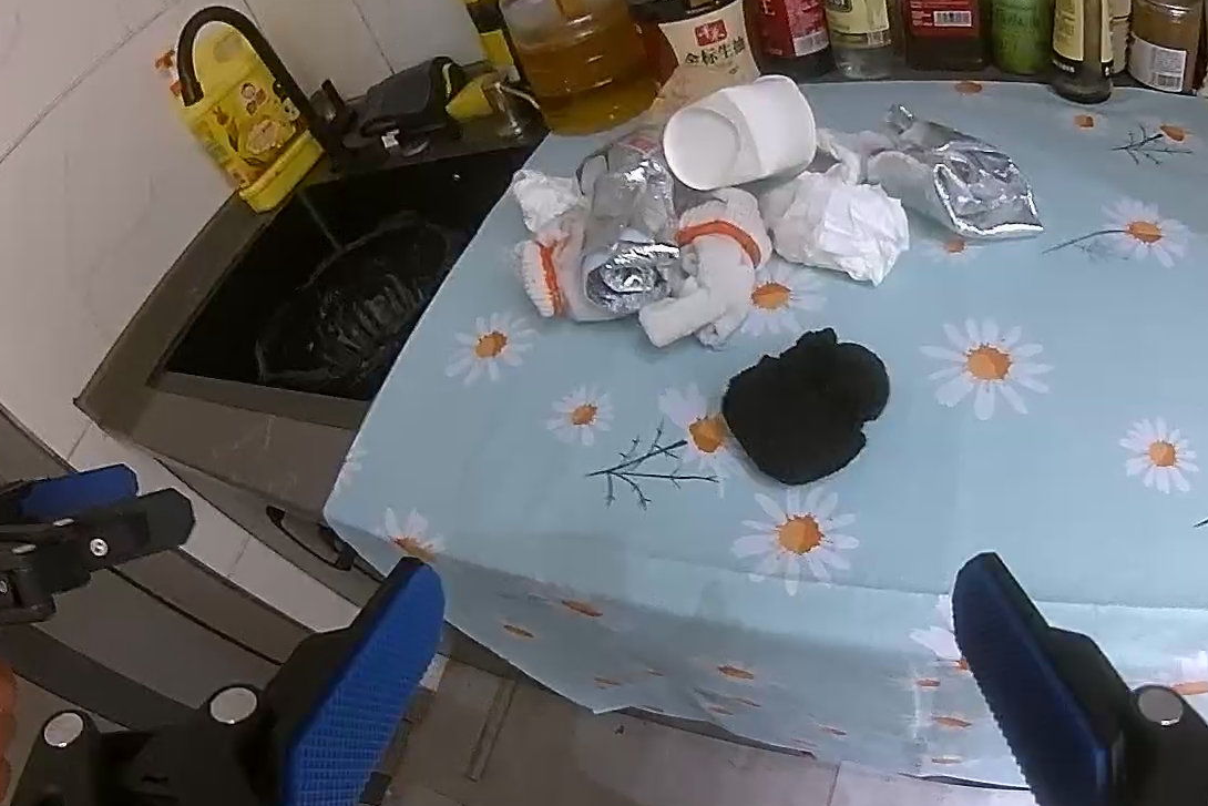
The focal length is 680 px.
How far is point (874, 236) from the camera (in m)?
0.358
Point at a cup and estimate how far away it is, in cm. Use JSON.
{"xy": [740, 132], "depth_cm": 37.5}
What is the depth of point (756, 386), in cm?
31.3
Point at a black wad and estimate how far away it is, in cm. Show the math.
Location: (807, 404)
Edge pixels: (743, 451), (882, 360)
Apparent span = sqrt((882 - 743)^2 + (451 - 360)^2) = 166 px
True span: about 7.7 cm
Depth = focal length * true span / apparent span = 680 * 7.7 / 166 = 31.5 cm
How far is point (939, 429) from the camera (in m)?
0.311
